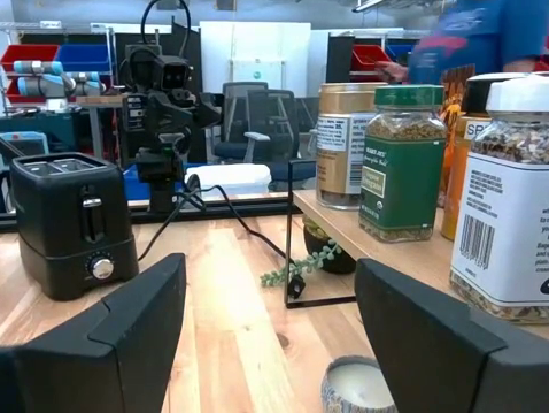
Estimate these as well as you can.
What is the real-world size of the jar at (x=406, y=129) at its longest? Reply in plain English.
In the real world, the longest dimension of the jar at (x=406, y=129) is about 4.1 in.
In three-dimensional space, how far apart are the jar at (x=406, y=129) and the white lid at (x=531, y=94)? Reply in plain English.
The 3D distance between the jar at (x=406, y=129) and the white lid at (x=531, y=94) comes to 3.8 in.
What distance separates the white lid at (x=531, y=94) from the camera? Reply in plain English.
The white lid at (x=531, y=94) sits 5.8 in from the camera.
